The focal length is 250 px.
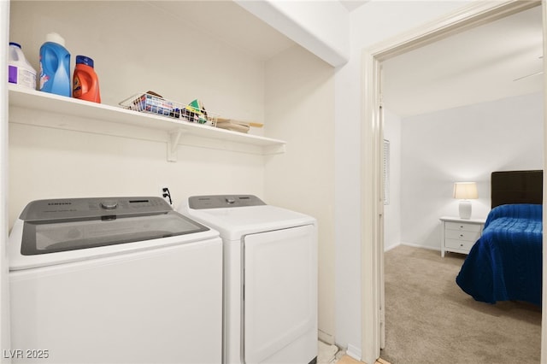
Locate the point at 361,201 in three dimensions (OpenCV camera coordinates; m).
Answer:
(0.61, 0.13, 1.69)

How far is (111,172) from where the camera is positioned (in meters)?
1.56

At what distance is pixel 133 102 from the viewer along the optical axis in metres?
1.48

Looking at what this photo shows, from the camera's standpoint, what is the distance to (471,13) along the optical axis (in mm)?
1278

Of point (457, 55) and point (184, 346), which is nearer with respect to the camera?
point (184, 346)

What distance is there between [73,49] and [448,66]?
139 inches

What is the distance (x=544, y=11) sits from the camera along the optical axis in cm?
110

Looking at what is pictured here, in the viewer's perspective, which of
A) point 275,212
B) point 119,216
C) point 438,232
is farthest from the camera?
point 438,232

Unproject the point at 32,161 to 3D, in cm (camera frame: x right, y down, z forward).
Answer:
(-129, -11, 132)

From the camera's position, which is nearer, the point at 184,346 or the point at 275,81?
the point at 184,346

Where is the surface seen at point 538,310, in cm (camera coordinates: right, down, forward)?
(250, 121, 233)

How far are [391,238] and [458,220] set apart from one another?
1.10m

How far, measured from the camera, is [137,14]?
1.70 meters

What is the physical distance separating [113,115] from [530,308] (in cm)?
388

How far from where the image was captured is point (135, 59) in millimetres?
1685

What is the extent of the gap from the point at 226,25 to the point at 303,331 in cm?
232

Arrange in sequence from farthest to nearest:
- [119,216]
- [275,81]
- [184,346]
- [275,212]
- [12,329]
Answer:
[275,81] > [275,212] > [119,216] > [184,346] > [12,329]

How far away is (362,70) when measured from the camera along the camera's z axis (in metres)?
1.70

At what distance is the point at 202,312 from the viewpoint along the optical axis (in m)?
1.11

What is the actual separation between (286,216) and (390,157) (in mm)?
3772

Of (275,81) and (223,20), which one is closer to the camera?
(223,20)

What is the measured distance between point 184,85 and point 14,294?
64.2 inches

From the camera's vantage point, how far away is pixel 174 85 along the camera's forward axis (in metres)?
1.88
